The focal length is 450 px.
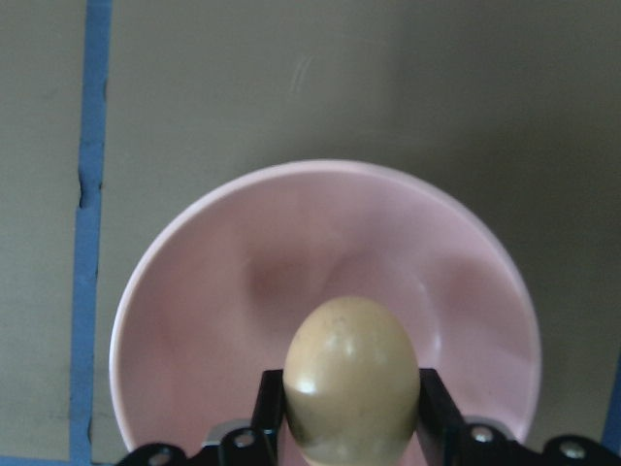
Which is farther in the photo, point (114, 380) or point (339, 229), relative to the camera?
point (339, 229)

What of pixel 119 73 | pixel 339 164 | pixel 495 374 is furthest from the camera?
pixel 119 73

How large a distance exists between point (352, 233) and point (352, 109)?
5.2 cm

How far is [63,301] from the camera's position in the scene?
0.195 meters

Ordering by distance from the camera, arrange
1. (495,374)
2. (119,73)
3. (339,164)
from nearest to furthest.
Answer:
1. (339,164)
2. (495,374)
3. (119,73)

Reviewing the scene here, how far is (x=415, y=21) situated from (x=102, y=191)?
147 millimetres

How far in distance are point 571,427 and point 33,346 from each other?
24.5cm

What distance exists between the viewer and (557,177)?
19.0 cm

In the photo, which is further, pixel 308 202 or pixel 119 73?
pixel 119 73

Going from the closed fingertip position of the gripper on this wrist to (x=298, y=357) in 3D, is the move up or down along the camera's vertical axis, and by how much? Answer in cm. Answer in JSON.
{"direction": "up", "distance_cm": 2.1}

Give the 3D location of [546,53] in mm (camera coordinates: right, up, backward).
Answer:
(95, 73, -184)

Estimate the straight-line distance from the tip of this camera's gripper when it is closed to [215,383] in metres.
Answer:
0.056

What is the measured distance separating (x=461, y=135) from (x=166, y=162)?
0.124 m

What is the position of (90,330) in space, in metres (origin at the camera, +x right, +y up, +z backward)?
(-0.098, -0.043, -0.196)

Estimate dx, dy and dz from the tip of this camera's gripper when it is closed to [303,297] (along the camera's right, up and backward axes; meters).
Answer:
(-0.017, 0.031, -0.029)

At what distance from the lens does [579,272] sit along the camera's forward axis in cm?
19.6

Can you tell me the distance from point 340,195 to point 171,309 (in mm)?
72

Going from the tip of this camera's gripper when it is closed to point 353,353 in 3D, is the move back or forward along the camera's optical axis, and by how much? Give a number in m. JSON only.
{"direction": "back", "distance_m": 0.032}

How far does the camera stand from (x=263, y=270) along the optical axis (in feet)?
0.602

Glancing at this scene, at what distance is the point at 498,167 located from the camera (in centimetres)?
18.9

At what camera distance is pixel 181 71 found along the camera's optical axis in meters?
0.183

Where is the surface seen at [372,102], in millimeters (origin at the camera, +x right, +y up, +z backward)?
(24, 54, -186)

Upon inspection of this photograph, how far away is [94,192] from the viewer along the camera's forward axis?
0.189m

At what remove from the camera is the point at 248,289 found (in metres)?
0.185

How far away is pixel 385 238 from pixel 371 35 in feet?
0.271

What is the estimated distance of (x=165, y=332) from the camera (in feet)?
0.527

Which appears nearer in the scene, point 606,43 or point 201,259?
point 201,259
